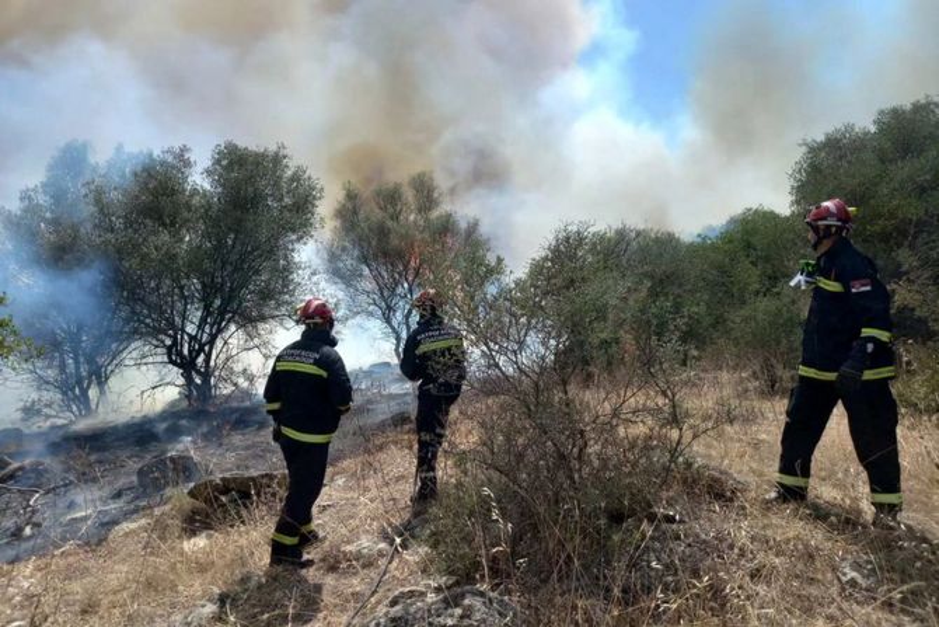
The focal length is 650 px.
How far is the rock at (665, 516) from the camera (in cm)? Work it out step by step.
Edges: (645, 515), (684, 519)
Physical size: about 18.8 cm
Apparent size = sqrt((684 - 645)^2 + (519 - 515)^2) = 39 px
Depth = focal length * physical size / apparent size = 650 * 18.8 / 39 = 313.3 cm
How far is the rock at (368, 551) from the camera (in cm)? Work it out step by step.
Edges: (340, 549), (389, 549)
Physical size: about 29.0 cm
Apparent size = 389 - 340 = 49 px
Depth = focal length * physical size / apparent size = 650 * 29.0 / 49 = 384.7 cm
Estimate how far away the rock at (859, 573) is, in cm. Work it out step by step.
Edges: (837, 574), (877, 574)
Physical size: about 16.3 cm
Apparent size = 877 - 837 = 40 px
Depth = focal length * physical size / apparent size = 650 * 16.3 / 40 = 264.9 cm
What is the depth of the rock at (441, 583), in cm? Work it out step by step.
Edges: (422, 587), (458, 580)
Physical size: about 16.0 cm
Apparent size = sqrt((458 - 422)^2 + (587 - 580)^2) = 37 px
Depth = focal length * physical size / apparent size = 650 * 16.0 / 37 = 281.1 cm
